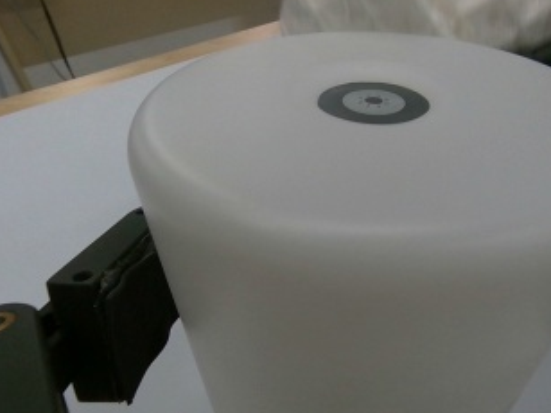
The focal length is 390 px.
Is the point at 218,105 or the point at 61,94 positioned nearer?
the point at 218,105

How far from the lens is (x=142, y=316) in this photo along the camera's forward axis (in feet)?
0.26

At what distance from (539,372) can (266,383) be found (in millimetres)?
141

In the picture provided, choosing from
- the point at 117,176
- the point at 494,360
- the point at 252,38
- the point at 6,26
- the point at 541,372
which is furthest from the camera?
the point at 6,26

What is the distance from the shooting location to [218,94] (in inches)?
2.64

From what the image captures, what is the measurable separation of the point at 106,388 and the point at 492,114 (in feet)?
0.27

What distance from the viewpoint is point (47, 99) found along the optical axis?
0.41m

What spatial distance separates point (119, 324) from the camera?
72mm

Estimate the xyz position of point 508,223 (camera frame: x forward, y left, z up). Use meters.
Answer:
(0.042, -0.027, -0.002)

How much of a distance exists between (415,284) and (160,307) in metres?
0.06

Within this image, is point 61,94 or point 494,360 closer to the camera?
point 494,360

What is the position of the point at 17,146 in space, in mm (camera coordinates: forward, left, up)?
(310, 191, 45)

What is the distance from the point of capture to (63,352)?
7.0cm

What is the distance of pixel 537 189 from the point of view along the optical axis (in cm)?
4.5

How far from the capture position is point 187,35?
5.428 feet

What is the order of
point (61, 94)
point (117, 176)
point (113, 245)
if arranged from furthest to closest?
point (61, 94), point (117, 176), point (113, 245)

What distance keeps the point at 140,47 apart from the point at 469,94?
1.71m

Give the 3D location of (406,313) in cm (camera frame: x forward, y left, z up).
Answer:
(4.4, -1.5, -1.2)

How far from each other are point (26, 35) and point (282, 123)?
5.365ft

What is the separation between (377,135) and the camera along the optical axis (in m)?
0.06

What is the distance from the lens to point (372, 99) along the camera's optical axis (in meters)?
0.06

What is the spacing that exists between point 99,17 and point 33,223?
1453 mm
